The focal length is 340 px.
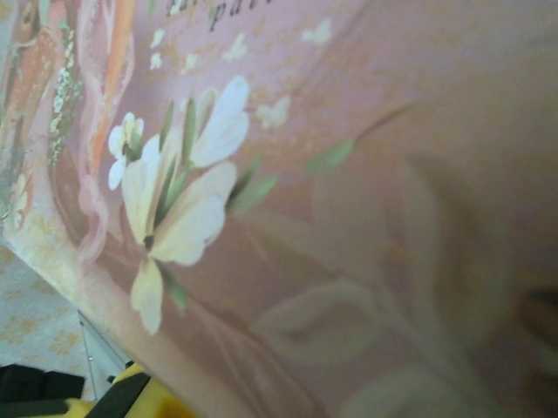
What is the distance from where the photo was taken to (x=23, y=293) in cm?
57.2

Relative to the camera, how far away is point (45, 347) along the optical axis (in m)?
0.625

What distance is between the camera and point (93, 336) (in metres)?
0.615

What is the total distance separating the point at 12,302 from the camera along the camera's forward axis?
1.853 feet

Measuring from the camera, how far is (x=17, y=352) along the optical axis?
591 millimetres

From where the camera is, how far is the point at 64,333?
64.5cm

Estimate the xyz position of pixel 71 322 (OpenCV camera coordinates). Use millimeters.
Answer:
(-405, 224, 649)

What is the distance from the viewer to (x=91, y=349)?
649 millimetres

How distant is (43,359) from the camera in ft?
2.063

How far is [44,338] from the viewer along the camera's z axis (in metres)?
0.621

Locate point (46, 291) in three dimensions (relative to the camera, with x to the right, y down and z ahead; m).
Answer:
(-0.419, 0.151, 0.599)
